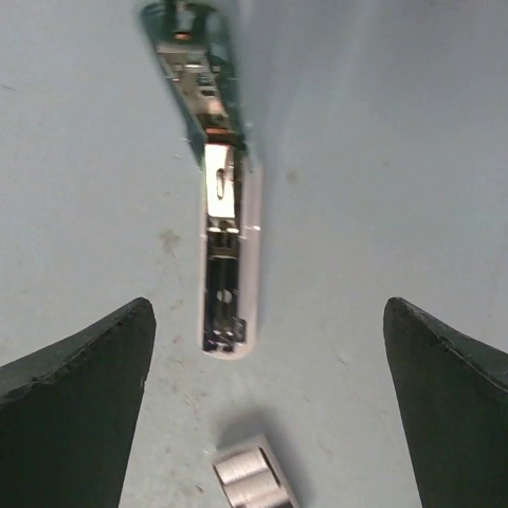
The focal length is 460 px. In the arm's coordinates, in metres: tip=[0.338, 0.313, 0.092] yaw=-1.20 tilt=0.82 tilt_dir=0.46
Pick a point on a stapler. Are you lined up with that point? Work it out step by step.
Stapler: pixel (228, 228)
Going straight down, the gripper lands at: (285, 277)
Offset right in the image ~ -0.023 m
Offset up in the image ~ 0.025 m
Image right, in the arm's axes = (cos(yaw), sin(yaw)) = (cos(-1.20), sin(-1.20)) = (0.362, -0.932)
Image up, in the arm's axes = (-sin(yaw), cos(yaw)) = (0.932, 0.362)
Move = offset right * image right + offset up * image up = -0.023 * (0.362, -0.932) + 0.025 * (0.932, 0.362) = (0.015, 0.030) m
New position = tip + move = (0.338, 0.313) + (0.015, 0.030) = (0.353, 0.343) m
Distance to move = sqrt(0.015**2 + 0.030**2) = 0.034 m
Lined up (within 0.02 m)? 0.034 >= 0.02, so no
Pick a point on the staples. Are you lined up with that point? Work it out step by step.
Staples: pixel (256, 478)
Going straight down, the gripper lands at: (285, 277)
Offset right in the image ~ -0.016 m
Offset up in the image ~ -0.108 m
Image right, in the arm's axes = (cos(yaw), sin(yaw)) = (cos(-1.20), sin(-1.20)) = (0.362, -0.932)
Image up, in the arm's axes = (-sin(yaw), cos(yaw)) = (0.932, 0.362)
Move = offset right * image right + offset up * image up = -0.016 * (0.362, -0.932) + (-0.108) * (0.932, 0.362) = (-0.106, -0.024) m
New position = tip + move = (0.338, 0.313) + (-0.106, -0.024) = (0.232, 0.289) m
Distance to move = sqrt((-0.106)**2 + (-0.024)**2) = 0.109 m
Lined up (within 0.02 m)? 0.109 >= 0.02, so no
